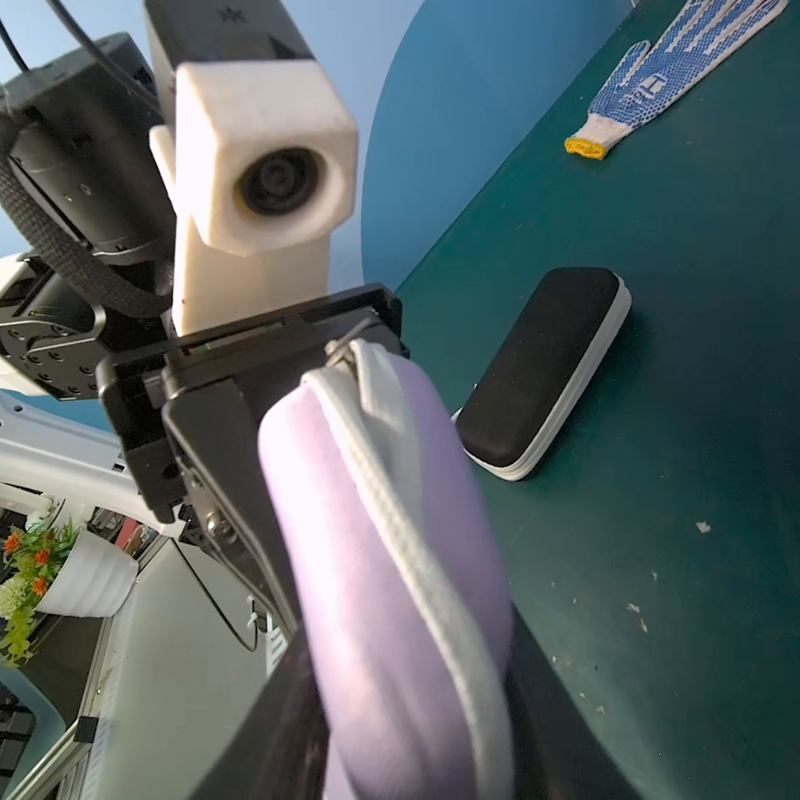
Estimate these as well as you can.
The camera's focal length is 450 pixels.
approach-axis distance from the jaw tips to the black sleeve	0.253 m
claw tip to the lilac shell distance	0.041 m
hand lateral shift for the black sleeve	right: 0.104 m
